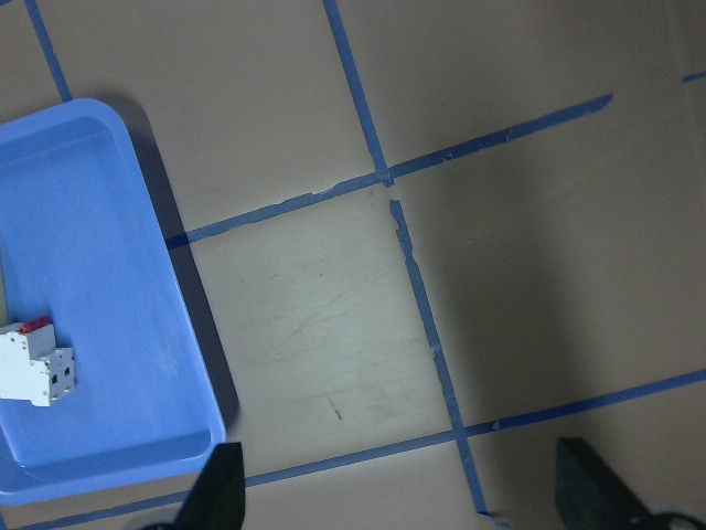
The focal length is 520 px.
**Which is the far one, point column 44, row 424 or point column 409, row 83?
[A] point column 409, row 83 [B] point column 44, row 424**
[B]

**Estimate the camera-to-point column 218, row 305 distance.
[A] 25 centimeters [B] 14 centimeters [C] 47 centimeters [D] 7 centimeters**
[C]

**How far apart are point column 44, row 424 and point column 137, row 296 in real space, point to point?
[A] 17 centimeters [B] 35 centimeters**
[A]

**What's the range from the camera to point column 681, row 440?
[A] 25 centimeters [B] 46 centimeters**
[B]

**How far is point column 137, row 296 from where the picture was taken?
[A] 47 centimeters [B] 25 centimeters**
[A]

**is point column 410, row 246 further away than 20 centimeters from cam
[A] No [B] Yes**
[B]

